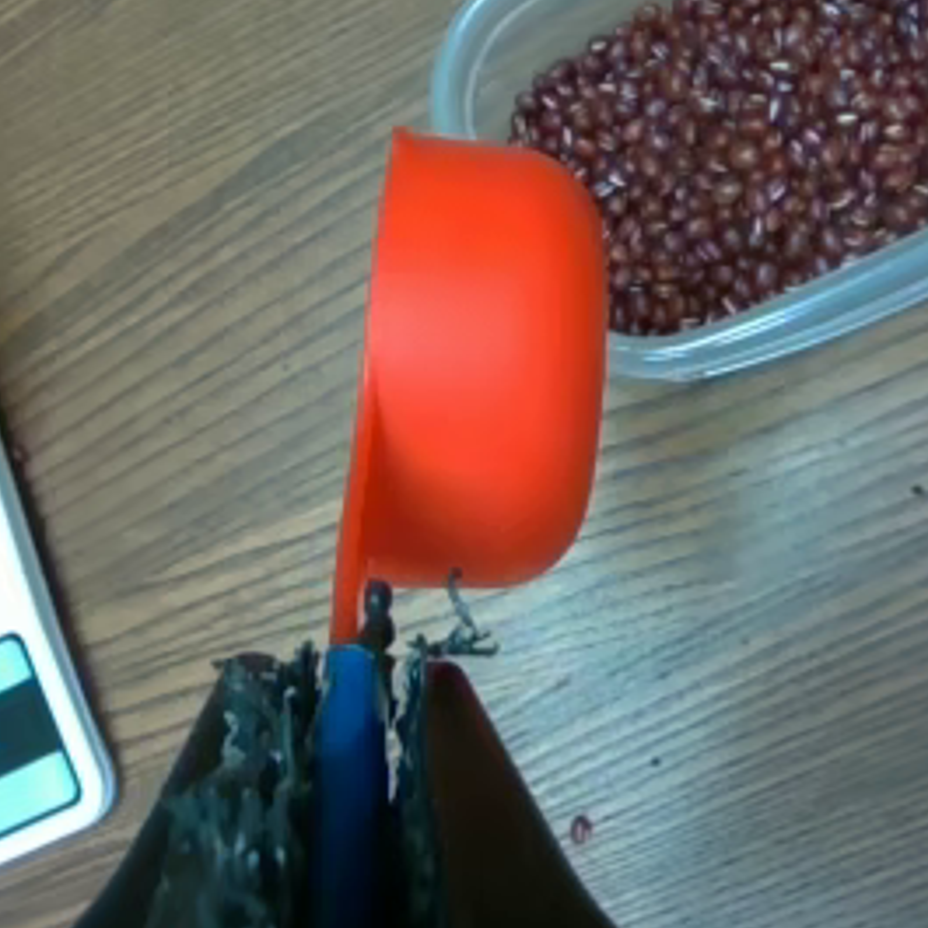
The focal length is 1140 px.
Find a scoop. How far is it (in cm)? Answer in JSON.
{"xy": [481, 348], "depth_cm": 12.7}
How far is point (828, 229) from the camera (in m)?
0.277
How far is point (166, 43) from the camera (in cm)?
40.7
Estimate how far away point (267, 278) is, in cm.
37.6
